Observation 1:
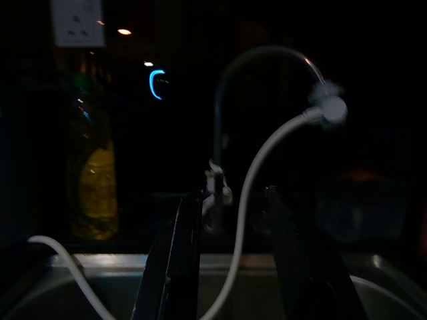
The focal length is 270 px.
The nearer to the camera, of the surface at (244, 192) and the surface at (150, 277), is the surface at (150, 277).
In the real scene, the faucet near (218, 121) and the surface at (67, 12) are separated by 12.3 inches, point to point.
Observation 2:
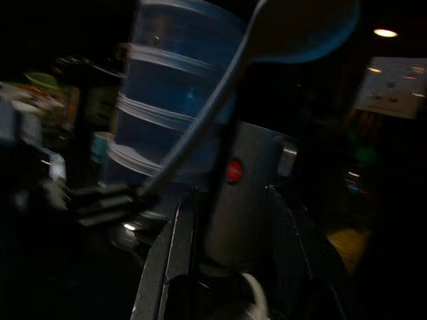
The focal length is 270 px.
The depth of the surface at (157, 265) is 2.8 inches.
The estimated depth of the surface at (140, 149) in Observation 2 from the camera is 21.7 inches.
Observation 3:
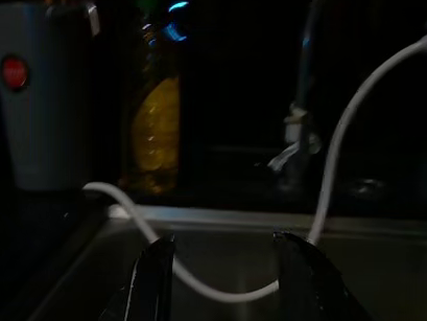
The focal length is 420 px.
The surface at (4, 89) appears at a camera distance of 21.1 inches.
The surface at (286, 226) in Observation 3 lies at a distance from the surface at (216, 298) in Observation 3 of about 5.3 inches.
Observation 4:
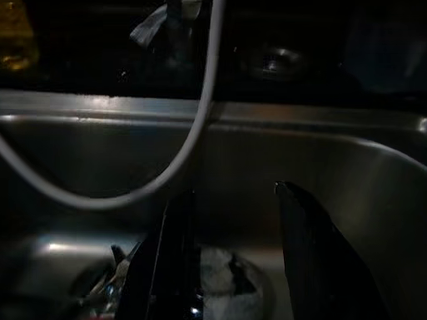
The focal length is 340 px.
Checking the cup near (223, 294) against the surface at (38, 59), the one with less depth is the cup near (223, 294).
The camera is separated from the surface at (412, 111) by 13.7 inches.
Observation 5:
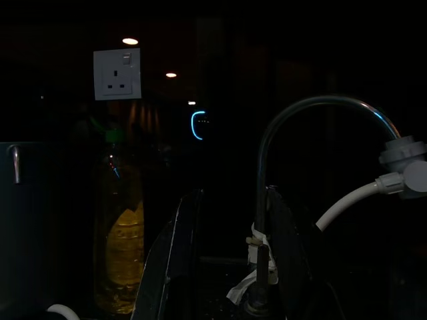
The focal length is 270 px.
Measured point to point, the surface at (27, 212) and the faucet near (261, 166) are 12.6 inches apart.
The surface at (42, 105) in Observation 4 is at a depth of 14.0 inches.
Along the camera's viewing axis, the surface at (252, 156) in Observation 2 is 16.5 inches out.
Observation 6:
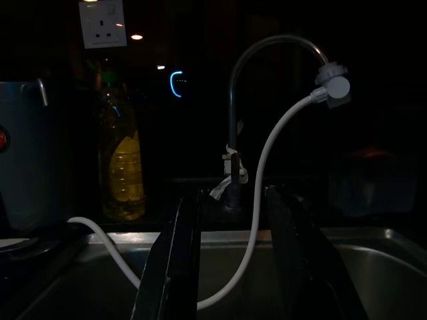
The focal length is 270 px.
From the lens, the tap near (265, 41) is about 16.4 inches away.
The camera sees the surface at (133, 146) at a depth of 19.0 inches.
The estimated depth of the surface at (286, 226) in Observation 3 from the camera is 22.4 inches.
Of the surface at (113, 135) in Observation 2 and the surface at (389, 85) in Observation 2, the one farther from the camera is the surface at (113, 135) in Observation 2.
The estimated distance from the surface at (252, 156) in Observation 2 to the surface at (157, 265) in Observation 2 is 14.1 inches.
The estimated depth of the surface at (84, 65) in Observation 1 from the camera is 18.2 inches.
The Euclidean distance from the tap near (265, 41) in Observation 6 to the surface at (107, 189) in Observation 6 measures 15.0 inches.
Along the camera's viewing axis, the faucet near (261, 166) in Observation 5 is 14.4 inches out.
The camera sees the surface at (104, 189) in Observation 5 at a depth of 15.4 inches.
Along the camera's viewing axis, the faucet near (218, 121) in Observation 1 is 16.8 inches out.
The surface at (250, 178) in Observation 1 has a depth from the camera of 15.2 inches.
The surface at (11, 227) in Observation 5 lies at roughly 13.7 inches from the camera.
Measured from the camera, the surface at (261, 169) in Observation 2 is 16.3 inches away.
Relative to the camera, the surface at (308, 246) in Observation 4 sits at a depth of 3.2 inches.
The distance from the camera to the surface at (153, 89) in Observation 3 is 23.3 inches.
